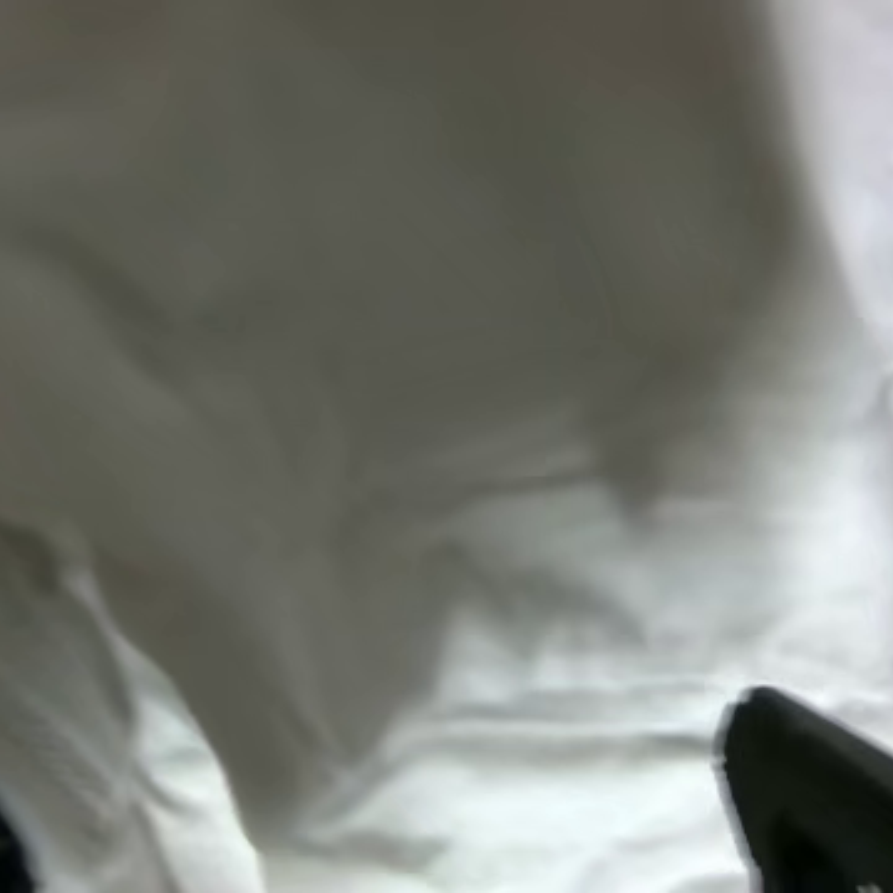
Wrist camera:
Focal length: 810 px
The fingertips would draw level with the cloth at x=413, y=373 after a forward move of 0.021 metres.
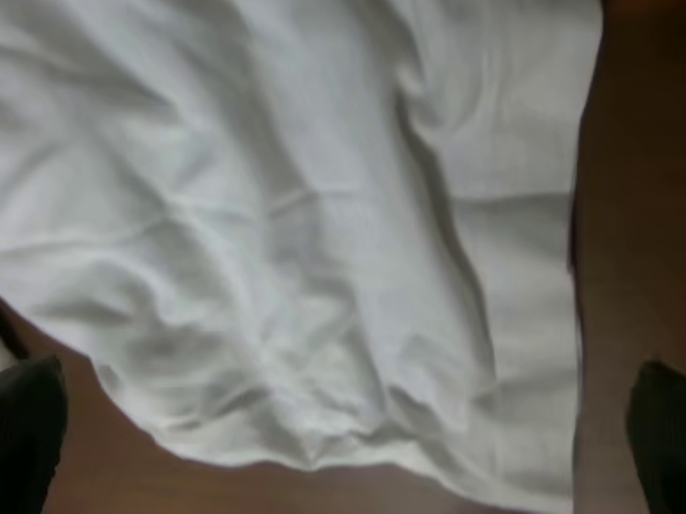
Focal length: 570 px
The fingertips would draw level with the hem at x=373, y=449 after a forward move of 0.081 metres.
